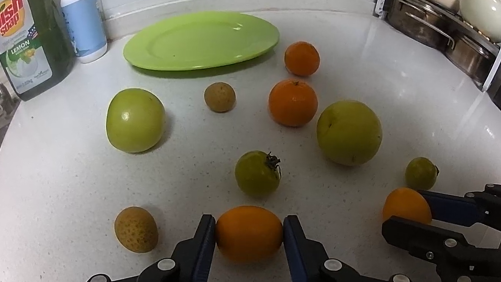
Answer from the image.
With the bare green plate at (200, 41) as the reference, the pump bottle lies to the left in the picture.
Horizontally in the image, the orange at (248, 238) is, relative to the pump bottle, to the right.
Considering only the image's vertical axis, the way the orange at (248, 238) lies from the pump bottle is down.
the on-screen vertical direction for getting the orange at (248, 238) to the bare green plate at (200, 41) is up
